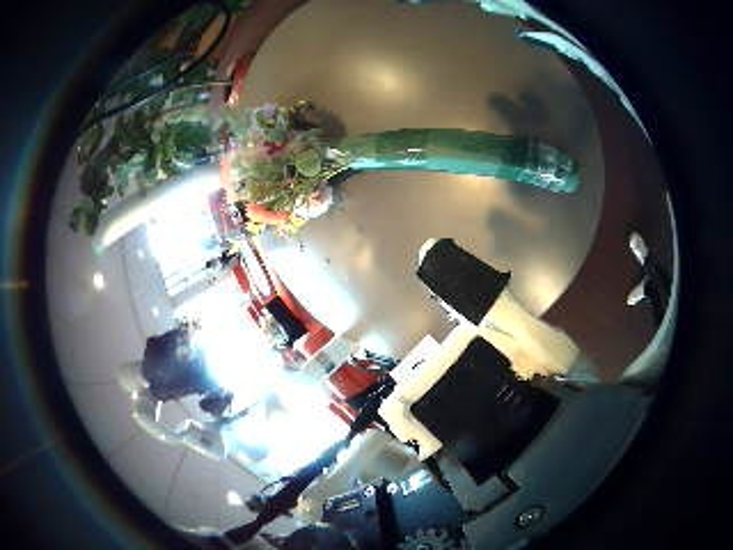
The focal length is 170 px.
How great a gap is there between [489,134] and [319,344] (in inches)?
73.04

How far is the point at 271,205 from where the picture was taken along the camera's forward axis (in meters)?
0.221

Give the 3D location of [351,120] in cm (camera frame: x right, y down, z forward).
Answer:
(-1.3, -20.3, 18.6)

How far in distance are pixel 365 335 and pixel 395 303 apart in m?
0.168

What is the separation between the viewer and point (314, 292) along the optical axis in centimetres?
49.0

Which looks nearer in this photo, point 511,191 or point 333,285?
point 511,191

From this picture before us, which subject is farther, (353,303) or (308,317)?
(308,317)

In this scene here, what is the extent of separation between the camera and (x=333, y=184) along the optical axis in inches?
10.47

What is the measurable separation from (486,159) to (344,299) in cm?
36.7

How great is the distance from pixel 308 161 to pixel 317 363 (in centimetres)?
58.4

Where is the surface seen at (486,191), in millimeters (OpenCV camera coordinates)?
(126, -80, 140)

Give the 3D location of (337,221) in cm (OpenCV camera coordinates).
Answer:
(-4.2, -8.7, 29.7)

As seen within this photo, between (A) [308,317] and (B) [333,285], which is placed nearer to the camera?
(B) [333,285]

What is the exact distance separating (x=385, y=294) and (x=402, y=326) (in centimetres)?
7.4

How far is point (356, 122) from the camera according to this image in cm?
18.5

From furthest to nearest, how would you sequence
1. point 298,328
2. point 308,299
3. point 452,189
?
point 298,328, point 308,299, point 452,189

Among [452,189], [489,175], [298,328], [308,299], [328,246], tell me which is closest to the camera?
[489,175]

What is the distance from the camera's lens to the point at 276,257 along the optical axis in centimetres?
58.7

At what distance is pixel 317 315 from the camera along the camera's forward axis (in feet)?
1.873

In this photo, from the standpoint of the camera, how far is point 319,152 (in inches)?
6.73

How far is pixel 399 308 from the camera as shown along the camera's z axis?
0.980 ft

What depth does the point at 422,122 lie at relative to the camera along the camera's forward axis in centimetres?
14.1

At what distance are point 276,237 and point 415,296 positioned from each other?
0.452m
